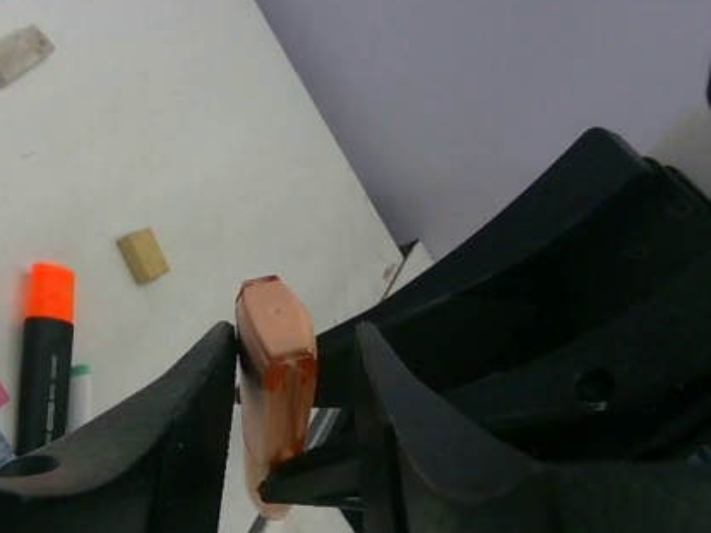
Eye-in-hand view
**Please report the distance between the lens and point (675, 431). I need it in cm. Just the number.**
17.0

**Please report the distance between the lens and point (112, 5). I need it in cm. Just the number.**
50.5

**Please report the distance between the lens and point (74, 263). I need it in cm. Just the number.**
39.1

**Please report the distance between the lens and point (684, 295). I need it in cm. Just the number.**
15.5

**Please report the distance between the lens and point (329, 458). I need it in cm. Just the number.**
16.0

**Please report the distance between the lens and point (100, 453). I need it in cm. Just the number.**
7.8

